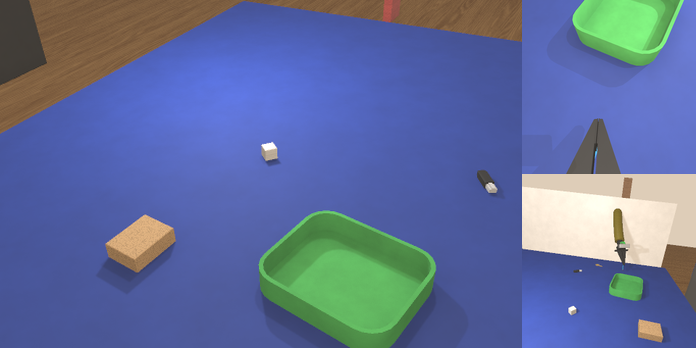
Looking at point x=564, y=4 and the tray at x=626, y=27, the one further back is point x=564, y=4.
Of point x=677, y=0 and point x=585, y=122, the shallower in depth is point x=585, y=122.
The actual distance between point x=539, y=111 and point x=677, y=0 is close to thirteen inches.
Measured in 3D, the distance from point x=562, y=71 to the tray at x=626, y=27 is six inches.
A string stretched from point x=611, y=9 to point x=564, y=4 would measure four inches.
